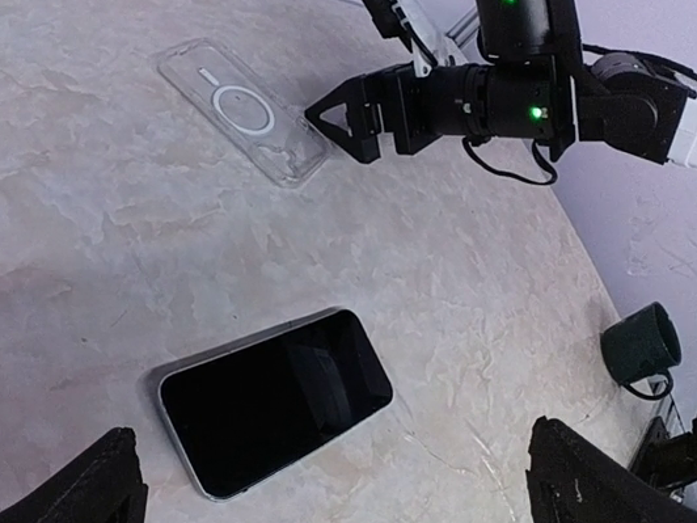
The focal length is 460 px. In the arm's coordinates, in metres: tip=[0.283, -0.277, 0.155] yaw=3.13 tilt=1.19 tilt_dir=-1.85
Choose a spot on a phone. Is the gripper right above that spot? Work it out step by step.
Phone: at (250, 405)
Spot straight below the gripper: (167, 488)
Gap right in the picture: about 0.038 m
Gap up in the picture: about 0.050 m
Picture right, in the arm's axes = (cos(yaw), sin(yaw)) = (cos(3.13), sin(3.13)) = (-1.000, 0.012)
Picture up, in the arm's axes = (-sin(yaw), cos(yaw)) = (-0.012, -1.000)
Move = gap right * picture right + gap up * picture up = 0.038 * (-1.000, 0.012) + 0.050 * (-0.012, -1.000) = (-0.039, -0.050) m
Target = tip + move = (0.283, -0.277) + (-0.039, -0.050) = (0.244, -0.327) m
Length of the move = sqrt((-0.039)^2 + (-0.050)^2) = 0.063 m
Lined up (within 0.02 m)? 0.063 >= 0.02, so no
